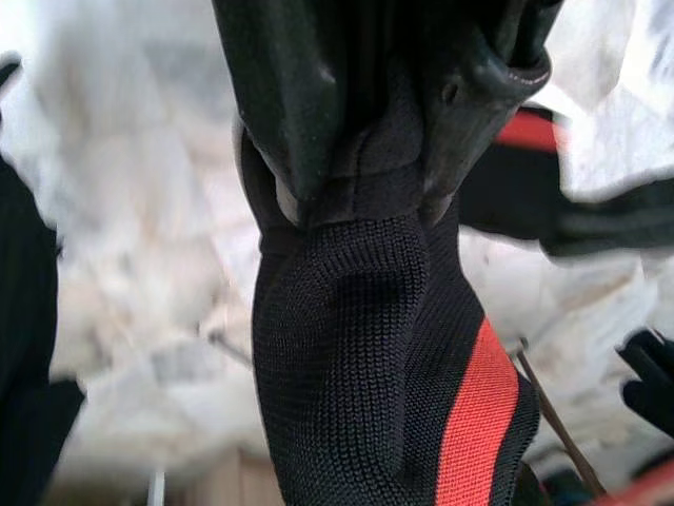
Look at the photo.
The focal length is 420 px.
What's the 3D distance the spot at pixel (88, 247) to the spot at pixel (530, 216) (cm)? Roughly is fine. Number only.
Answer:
94
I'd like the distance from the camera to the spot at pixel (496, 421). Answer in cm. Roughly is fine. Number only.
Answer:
10
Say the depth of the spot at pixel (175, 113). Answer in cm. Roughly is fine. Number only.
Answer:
80
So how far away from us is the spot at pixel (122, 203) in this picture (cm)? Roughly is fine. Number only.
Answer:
87
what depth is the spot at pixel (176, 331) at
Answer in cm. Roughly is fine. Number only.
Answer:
111
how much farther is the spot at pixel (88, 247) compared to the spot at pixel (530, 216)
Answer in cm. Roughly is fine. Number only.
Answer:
68
